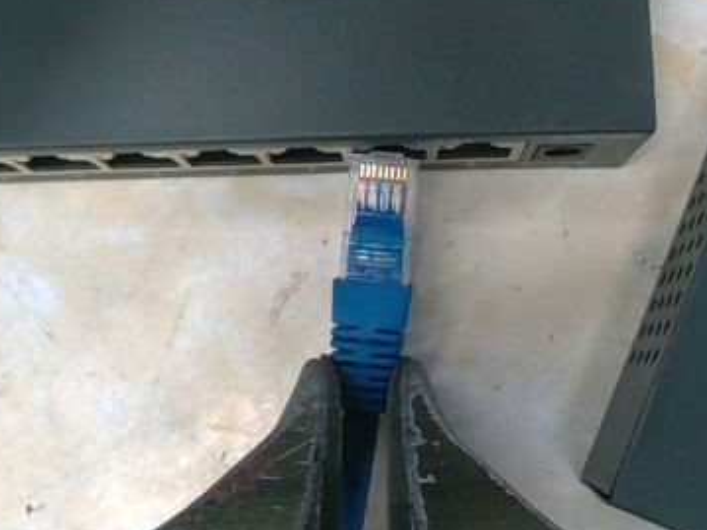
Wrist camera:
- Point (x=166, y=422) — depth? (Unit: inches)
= 6.2
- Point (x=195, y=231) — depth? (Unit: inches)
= 6.4
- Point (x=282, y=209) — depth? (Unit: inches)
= 6.3
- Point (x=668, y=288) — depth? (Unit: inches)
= 5.6
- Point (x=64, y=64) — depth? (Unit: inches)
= 5.5
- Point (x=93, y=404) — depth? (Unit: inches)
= 6.3
